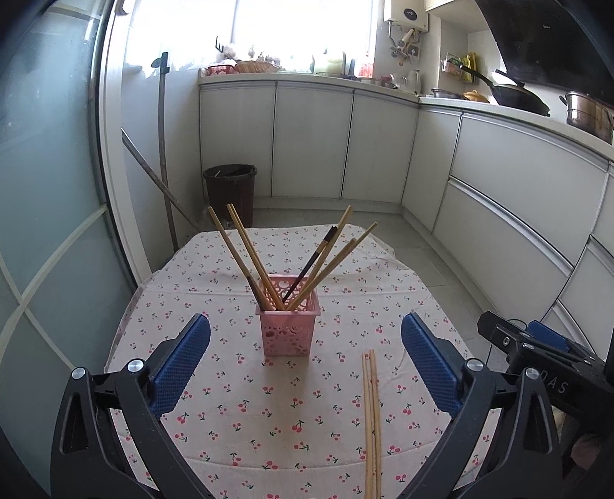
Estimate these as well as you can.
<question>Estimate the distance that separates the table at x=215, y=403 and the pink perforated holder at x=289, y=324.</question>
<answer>15.1cm</answer>
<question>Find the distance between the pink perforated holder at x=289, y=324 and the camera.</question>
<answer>28.8cm</answer>
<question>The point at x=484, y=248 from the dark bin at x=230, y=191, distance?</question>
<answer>108.2cm</answer>
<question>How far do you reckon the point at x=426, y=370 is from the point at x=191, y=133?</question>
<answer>122.6cm</answer>
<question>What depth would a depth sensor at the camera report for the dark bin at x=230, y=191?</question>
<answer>97.8cm</answer>
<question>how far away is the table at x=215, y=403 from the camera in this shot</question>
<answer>24.8cm</answer>
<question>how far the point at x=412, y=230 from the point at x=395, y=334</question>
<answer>107.9cm</answer>
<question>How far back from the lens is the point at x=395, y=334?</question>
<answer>37.2cm</answer>
